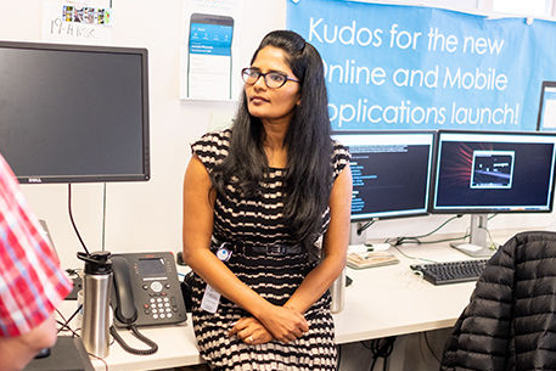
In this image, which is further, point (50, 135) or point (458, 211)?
point (458, 211)

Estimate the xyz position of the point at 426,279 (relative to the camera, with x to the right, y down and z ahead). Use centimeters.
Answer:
(47, 29, 222)

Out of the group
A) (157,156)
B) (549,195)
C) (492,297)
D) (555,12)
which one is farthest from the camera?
(555,12)

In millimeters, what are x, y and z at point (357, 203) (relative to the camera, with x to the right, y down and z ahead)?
(254, 59, 2271)

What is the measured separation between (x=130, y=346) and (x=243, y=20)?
1.06 meters

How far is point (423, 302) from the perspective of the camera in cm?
201

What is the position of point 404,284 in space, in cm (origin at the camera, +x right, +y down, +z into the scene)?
(39, 30, 217)

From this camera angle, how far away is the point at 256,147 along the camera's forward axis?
5.73 feet

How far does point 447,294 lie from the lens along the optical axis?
6.88 ft

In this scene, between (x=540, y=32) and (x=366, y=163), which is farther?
(x=540, y=32)

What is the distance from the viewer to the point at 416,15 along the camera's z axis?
2.50 m

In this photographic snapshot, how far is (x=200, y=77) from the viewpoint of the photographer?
2.11 metres

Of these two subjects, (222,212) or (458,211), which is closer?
(222,212)

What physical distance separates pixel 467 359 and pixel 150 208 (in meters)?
1.01

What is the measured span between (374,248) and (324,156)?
804 mm

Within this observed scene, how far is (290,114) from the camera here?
1781mm

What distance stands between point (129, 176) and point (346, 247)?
0.57 m

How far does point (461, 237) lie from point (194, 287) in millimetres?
1333

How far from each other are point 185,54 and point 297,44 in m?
0.47

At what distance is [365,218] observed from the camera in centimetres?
228

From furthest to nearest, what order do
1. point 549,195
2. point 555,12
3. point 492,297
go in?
point 555,12, point 549,195, point 492,297

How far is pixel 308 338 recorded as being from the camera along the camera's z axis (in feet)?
5.56

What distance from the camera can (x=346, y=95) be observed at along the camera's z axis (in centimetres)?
242
